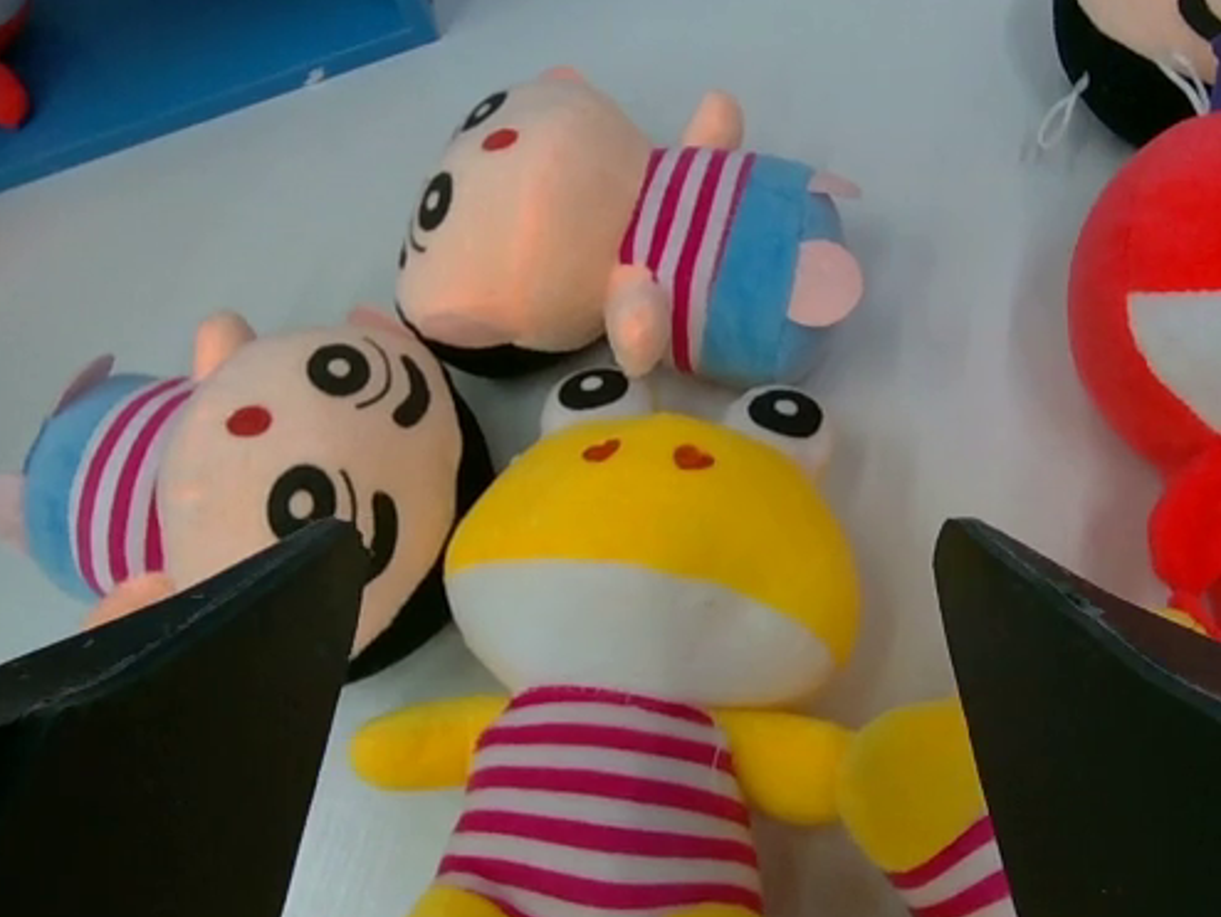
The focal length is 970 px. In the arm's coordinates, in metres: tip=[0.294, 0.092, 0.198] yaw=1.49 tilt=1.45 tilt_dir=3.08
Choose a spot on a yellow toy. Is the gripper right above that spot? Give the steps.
Yellow toy: pixel (633, 722)
Going straight down, the gripper lands at: (735, 748)
Offset right in the image: about -0.025 m
Offset up in the image: about 0.005 m
Image right, in the arm's axes = (cos(yaw), sin(yaw)) = (cos(1.49), sin(1.49)) = (0.081, 0.997)
Image up, in the arm's axes = (-sin(yaw), cos(yaw)) = (-0.997, 0.081)
Move = offset right * image right + offset up * image up = -0.025 * (0.081, 0.997) + 0.005 * (-0.997, 0.081) = (-0.007, -0.025) m
Target = tip + move = (0.294, 0.092) + (-0.007, -0.025) = (0.287, 0.067) m
Length of the move = sqrt((-0.007)^2 + (-0.025)^2) = 0.026 m
Lined up (within 0.02 m)? 0.026 >= 0.02, so no
